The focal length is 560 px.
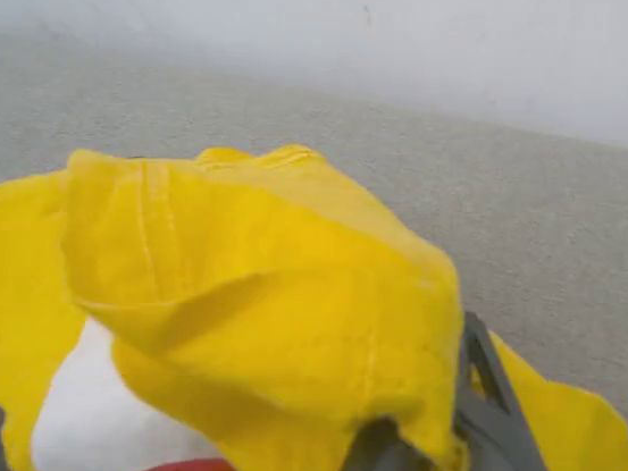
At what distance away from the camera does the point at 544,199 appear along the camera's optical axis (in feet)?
0.972

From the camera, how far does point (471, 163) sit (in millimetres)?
325

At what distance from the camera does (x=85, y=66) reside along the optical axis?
1.500ft

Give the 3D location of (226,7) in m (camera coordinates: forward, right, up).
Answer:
(0.562, -0.079, 0.213)

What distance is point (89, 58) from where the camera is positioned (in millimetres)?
466

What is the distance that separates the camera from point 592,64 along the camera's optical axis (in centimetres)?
43.5

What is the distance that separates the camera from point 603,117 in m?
0.465

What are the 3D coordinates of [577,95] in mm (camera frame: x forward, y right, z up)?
(463, 229, 125)

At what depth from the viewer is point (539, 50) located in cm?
44.9

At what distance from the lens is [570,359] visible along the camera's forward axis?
22.6 centimetres

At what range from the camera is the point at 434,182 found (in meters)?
0.316
